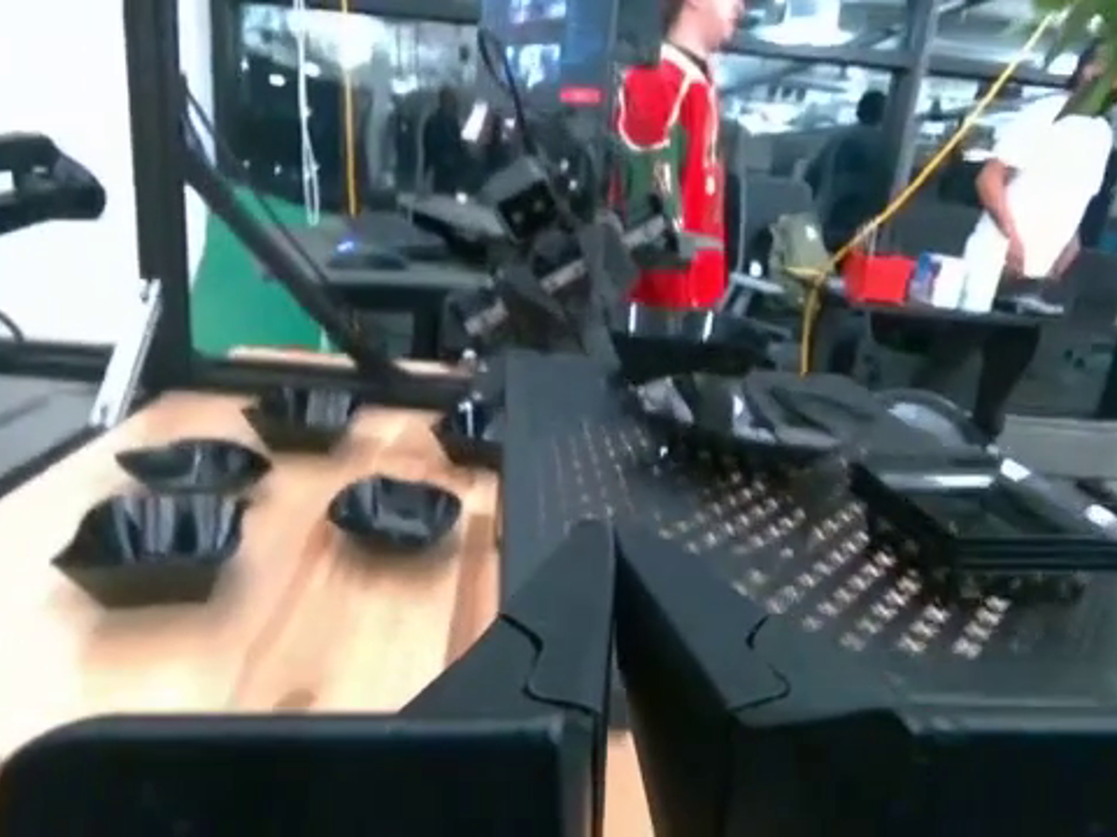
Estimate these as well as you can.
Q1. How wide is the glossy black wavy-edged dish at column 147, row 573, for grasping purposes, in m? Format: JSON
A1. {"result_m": 0.089}

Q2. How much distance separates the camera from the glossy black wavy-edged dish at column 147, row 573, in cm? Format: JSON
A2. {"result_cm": 39.4}

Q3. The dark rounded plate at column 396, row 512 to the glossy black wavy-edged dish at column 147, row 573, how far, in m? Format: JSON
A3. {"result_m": 0.156}

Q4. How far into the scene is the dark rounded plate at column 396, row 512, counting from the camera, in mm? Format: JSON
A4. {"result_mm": 503}

